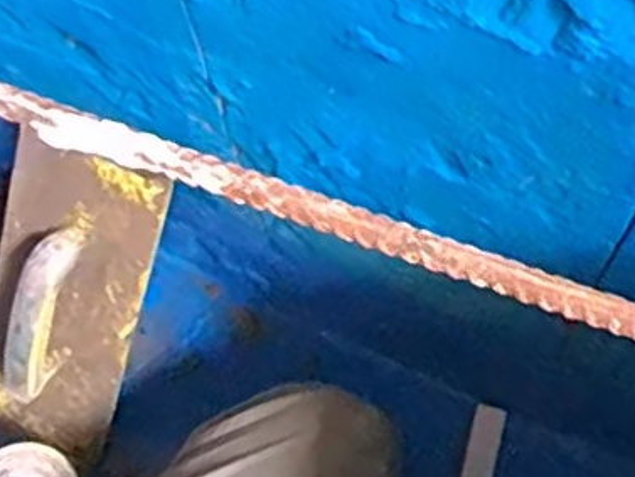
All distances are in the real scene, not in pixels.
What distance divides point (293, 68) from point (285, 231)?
0.430 metres

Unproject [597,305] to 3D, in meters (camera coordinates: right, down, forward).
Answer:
(0.067, 0.016, 0.225)

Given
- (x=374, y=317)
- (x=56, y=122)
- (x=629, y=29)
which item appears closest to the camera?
(x=56, y=122)

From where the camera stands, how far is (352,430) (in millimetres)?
756

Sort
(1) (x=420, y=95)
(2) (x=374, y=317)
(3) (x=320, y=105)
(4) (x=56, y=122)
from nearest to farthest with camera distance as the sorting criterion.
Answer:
(4) (x=56, y=122) → (1) (x=420, y=95) → (3) (x=320, y=105) → (2) (x=374, y=317)

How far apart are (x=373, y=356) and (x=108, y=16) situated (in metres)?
0.504

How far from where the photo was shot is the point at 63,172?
0.834 meters

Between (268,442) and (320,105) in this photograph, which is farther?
(268,442)

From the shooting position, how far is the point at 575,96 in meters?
0.436

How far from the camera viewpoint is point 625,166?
462 millimetres

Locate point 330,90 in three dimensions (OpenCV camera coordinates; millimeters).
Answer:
(8, -84, 543)

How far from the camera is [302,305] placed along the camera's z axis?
0.989 metres

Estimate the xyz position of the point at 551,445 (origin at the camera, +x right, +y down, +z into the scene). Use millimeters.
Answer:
(232, 206, 929)

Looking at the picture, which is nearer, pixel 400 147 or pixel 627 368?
pixel 400 147

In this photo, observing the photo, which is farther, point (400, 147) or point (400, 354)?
point (400, 354)

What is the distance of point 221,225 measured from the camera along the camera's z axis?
95.8 centimetres

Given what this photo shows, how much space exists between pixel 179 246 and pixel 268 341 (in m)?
0.136

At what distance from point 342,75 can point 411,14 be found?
0.088 meters

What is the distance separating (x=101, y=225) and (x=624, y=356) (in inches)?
20.04

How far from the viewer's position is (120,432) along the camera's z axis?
3.347 ft

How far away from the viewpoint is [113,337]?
2.921 feet

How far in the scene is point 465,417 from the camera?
96.3 cm

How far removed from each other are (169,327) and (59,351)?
5.20 inches
